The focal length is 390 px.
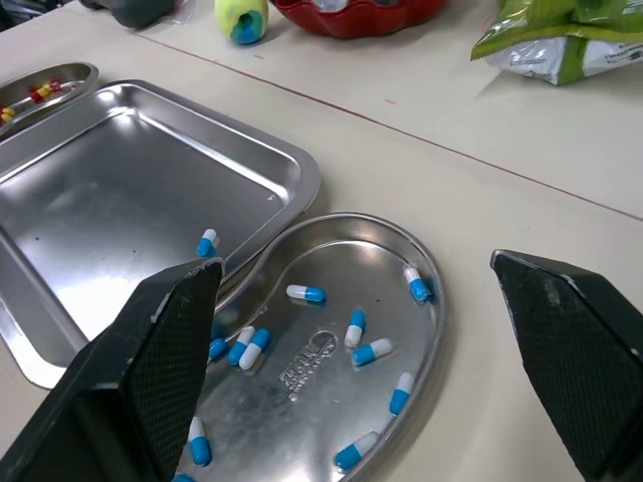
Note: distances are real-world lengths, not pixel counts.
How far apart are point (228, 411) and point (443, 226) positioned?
0.157 meters

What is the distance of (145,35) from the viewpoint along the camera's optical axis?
1.742 ft

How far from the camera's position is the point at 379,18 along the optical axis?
14.89 inches

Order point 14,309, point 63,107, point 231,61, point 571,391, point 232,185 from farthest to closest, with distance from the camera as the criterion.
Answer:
point 231,61 > point 63,107 > point 232,185 > point 14,309 > point 571,391

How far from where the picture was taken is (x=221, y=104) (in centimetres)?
37.6

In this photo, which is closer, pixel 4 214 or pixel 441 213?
pixel 441 213

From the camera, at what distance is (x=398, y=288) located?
0.702 ft

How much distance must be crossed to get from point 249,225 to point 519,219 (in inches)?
6.73

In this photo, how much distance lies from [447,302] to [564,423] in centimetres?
11.3

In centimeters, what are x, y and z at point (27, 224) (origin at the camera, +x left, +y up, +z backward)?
(23.5, 1.4, -30.8)

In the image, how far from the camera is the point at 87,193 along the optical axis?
0.323m

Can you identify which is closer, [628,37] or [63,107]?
[628,37]

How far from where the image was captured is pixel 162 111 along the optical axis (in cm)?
37.0

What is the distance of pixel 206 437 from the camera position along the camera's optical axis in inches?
7.14

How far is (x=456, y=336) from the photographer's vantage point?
191mm

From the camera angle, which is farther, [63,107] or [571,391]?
[63,107]

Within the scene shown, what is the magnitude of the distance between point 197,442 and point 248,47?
42.0 cm

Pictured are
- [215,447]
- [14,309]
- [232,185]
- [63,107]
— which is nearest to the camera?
[215,447]

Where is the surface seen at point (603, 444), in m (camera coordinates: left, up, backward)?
(-0.047, -0.034, -0.065)

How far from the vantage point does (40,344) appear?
0.696ft

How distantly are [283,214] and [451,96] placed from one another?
189mm

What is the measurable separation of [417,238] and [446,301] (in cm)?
5.6

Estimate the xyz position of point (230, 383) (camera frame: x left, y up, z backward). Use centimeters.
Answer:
(4.6, -7.1, -19.7)
